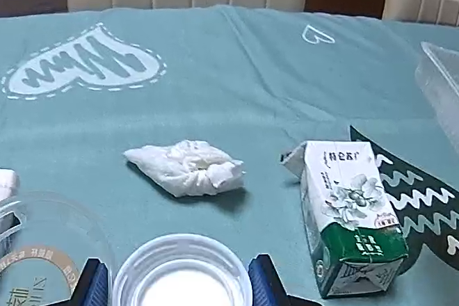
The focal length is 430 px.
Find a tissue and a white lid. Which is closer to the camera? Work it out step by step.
Tissue: pixel (187, 167), depth: about 28.6 cm
White lid: pixel (183, 290), depth: about 12.7 cm
Compare the depths: 12.7 < 28.6
Closer: white lid
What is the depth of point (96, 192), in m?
0.298
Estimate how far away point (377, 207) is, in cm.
24.4
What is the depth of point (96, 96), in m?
0.390
